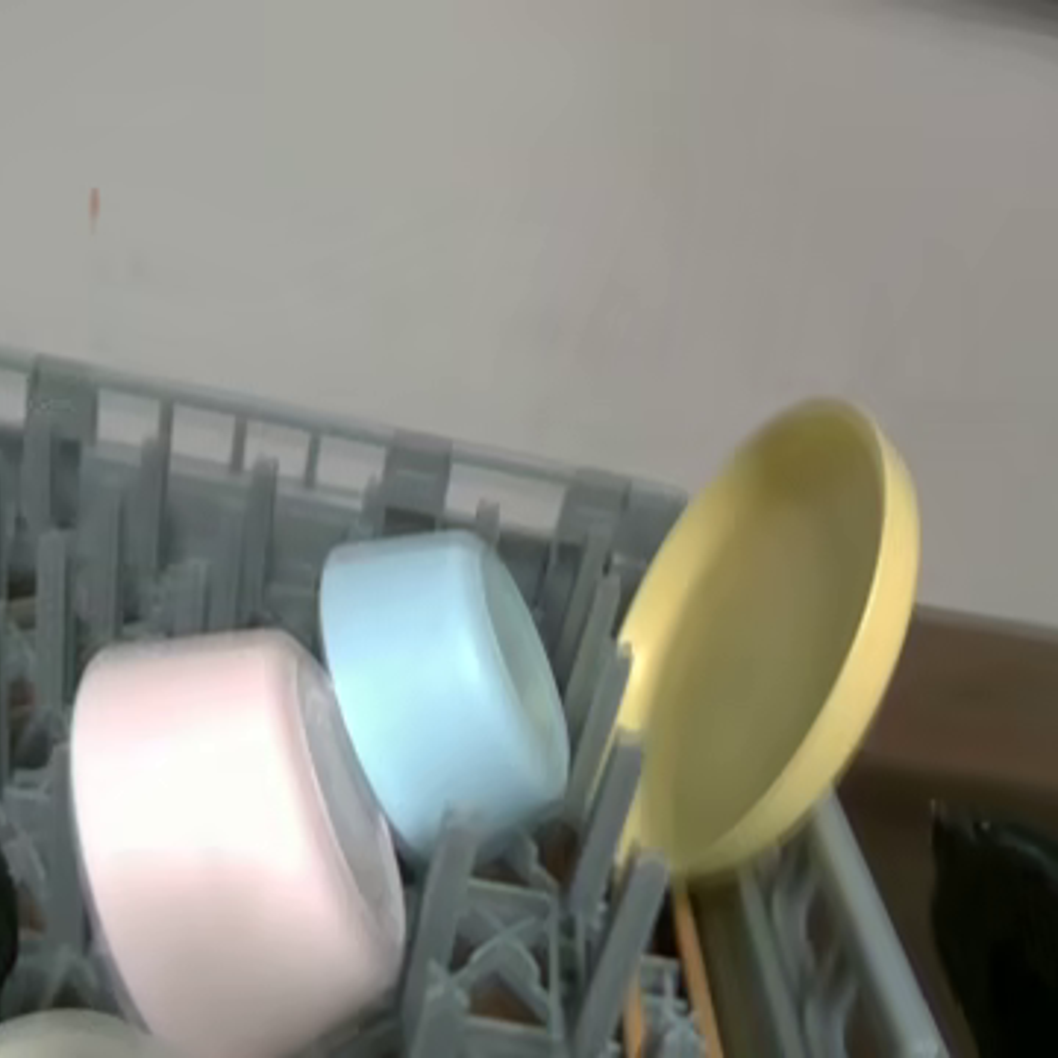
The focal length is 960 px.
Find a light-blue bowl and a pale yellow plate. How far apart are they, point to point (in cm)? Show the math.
Light-blue bowl: at (448, 700), depth: about 28.6 cm
Pale yellow plate: at (768, 612), depth: about 36.2 cm
Offset across the image: about 12.2 cm
Depth offset = 36.2 - 28.6 = 7.6 cm
Distance = sqrt(offset across the image^2 + depth offset^2) = sqrt(12.2^2 + 7.6^2) = 14.4 cm
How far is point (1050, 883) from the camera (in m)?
0.077
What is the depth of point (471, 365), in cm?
59.7
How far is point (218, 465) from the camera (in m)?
0.517
